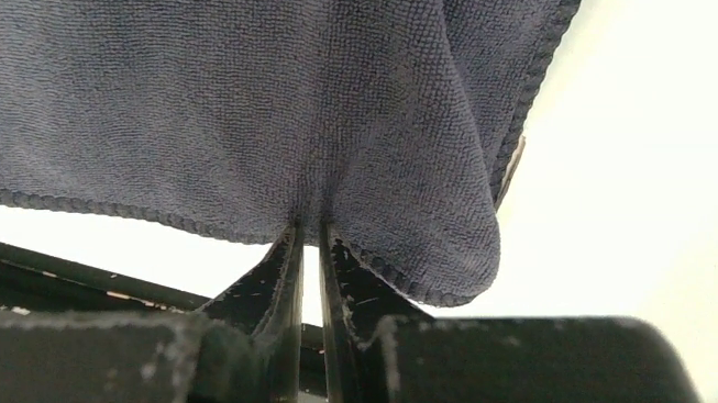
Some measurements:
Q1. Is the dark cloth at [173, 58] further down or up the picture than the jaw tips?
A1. Up.

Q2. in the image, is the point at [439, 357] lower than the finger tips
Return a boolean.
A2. True.

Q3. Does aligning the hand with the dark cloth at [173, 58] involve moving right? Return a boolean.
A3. False

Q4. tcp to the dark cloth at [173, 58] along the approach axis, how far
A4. 0.027 m.

